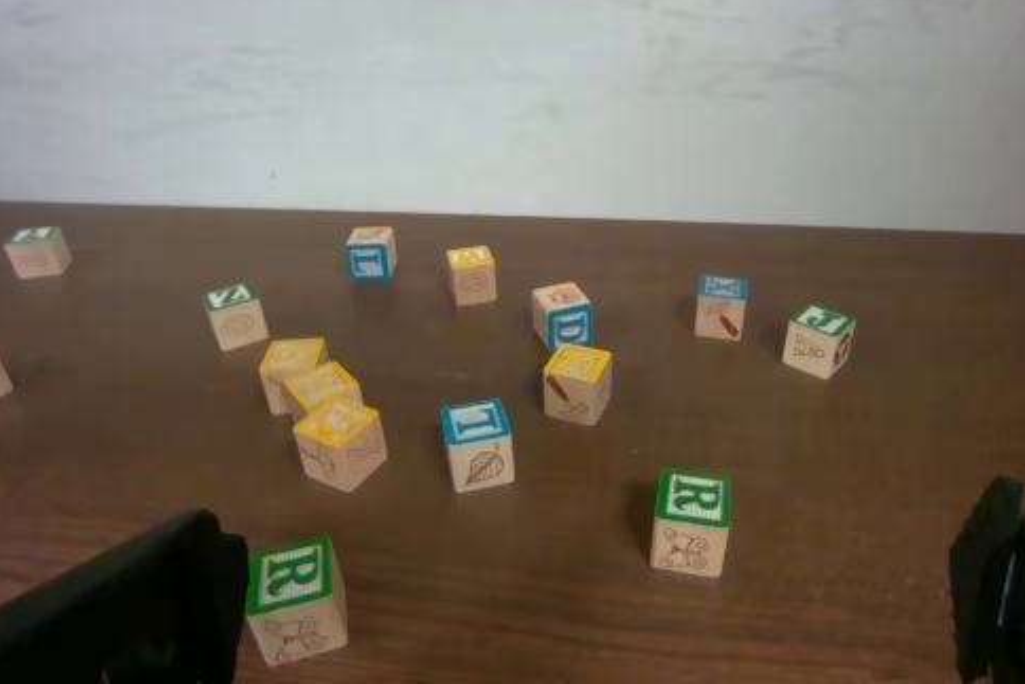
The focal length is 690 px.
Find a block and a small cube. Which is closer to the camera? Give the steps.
Block: at (689, 543), depth ≈ 28.4 cm
Small cube: at (820, 327), depth ≈ 41.3 cm
Compare the depths: 28.4 < 41.3
Answer: block
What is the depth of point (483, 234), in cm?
60.2
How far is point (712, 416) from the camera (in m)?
0.385
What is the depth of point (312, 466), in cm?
34.0
